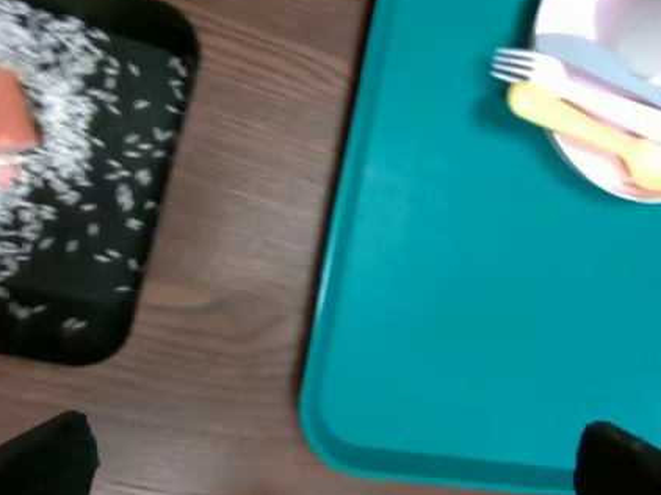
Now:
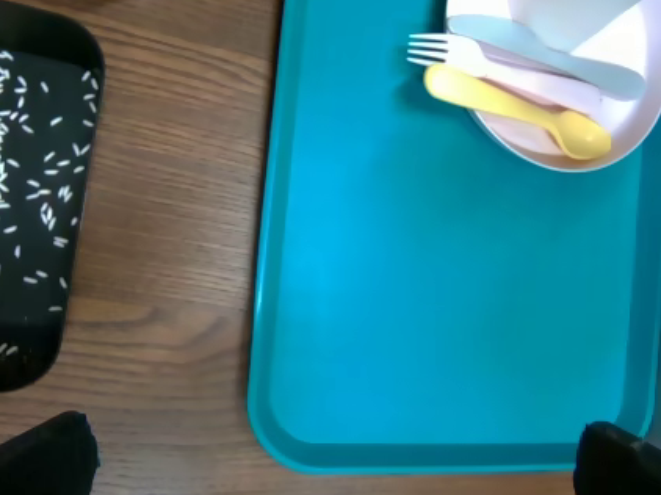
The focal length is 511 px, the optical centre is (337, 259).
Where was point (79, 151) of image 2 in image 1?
[160, 135]
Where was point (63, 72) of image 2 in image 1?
[153, 56]
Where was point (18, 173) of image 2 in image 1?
[102, 152]
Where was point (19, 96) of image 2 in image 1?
[109, 76]
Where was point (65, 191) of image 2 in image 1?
[143, 174]
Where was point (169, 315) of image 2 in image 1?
[231, 306]
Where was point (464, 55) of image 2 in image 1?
[548, 75]
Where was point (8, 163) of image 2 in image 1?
[93, 142]
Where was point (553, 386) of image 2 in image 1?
[596, 414]
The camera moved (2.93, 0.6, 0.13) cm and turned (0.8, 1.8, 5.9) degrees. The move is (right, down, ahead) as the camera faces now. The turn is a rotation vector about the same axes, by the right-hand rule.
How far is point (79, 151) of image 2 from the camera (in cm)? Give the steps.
Match in image 1: (160, 135)
Lens distortion: small
With the camera's turn undone = (160, 135) rotated by (-0.8, -1.8, -5.9) degrees = (131, 161)
Shift in x = 131 - 79 = 52 px
Pixels from centre = 131 - 337 = -206 px
Depth = (focal length · move right - pixels from centre · move ahead) / shift = (511 · 2.93 - (-206) · 0.13) / 52 = (1497.23 - (-26.78)) / 52 = 1524.01 / 52 = 29.3 cm
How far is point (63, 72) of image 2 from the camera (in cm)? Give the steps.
Match in image 1: (153, 56)
Lens distortion: small
With the camera's turn undone = (153, 56) rotated by (-0.8, -1.8, -5.9) degrees = (116, 83)
Shift in x = 116 - 63 = 53 px
Pixels from centre = 116 - 337 = -221 px
Depth = (focal length · move right - pixels from centre · move ahead) / shift = (511 · 2.93 - (-221) · 0.13) / 53 = (1497.23 - (-28.73)) / 53 = 1525.96 / 53 = 28.8 cm
